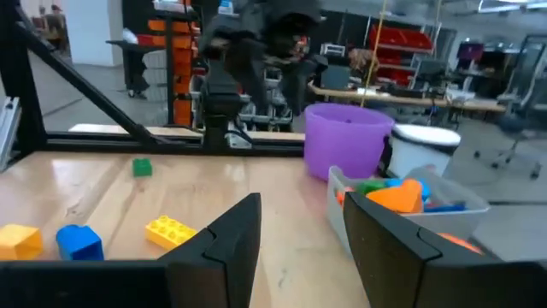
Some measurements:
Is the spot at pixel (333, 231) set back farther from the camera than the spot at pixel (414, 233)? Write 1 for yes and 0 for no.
1
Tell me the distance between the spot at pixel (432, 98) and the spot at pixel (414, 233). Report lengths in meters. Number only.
2.76
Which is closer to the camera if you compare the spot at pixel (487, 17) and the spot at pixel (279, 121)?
spot at pixel (279, 121)
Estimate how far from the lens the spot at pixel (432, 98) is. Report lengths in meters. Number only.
2.41
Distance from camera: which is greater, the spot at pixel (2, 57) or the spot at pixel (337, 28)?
spot at pixel (337, 28)
